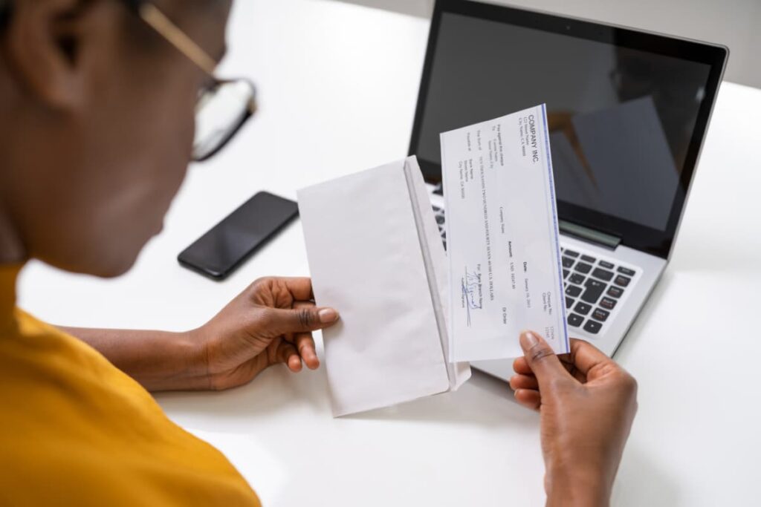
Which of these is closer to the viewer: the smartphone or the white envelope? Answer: the white envelope
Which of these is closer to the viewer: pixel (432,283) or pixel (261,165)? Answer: pixel (432,283)
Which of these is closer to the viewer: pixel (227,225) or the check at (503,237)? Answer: the check at (503,237)
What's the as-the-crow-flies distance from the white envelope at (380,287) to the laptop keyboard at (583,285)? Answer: 0.205m
